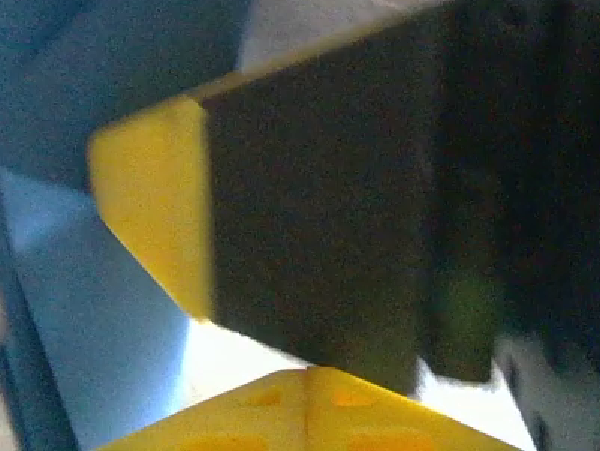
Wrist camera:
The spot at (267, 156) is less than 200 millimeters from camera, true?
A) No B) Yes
B
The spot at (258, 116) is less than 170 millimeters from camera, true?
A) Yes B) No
A
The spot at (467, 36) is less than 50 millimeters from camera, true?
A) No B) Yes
A
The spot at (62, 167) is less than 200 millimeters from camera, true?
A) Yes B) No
A
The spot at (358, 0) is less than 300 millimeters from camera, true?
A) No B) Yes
B
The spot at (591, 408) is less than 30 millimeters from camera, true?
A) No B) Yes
A
